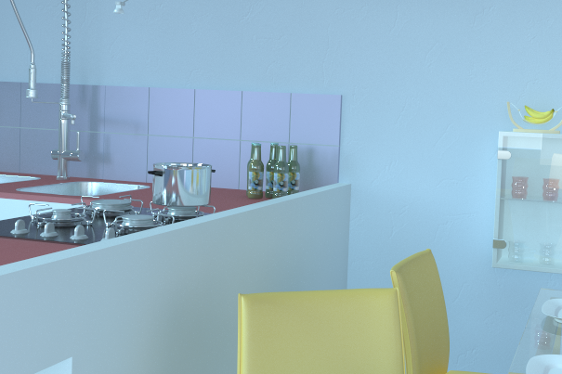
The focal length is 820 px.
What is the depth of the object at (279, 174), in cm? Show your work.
Opposite edges: (278, 145), (278, 197)
Real size ≈ 17.7 cm
Apparent size = 197 - 145 = 52 px
Depth = focal length * real size / apparent size = 820 * 17.7 / 52 = 279.1 cm
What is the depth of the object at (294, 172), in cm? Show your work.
Opposite edges: (294, 144), (294, 193)
Real size ≈ 17.0 cm
Apparent size = 193 - 144 = 49 px
Depth = focal length * real size / apparent size = 820 * 17.0 / 49 = 284.5 cm
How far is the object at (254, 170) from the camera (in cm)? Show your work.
Opposite edges: (255, 142), (255, 198)
Real size ≈ 19.7 cm
Apparent size = 198 - 142 = 56 px
Depth = focal length * real size / apparent size = 820 * 19.7 / 56 = 288.5 cm
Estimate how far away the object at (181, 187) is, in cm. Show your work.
Opposite edges: (148, 172), (214, 172)
Real size ≈ 18.1 cm
Apparent size = 214 - 148 = 66 px
Depth = focal length * real size / apparent size = 820 * 18.1 / 66 = 224.9 cm
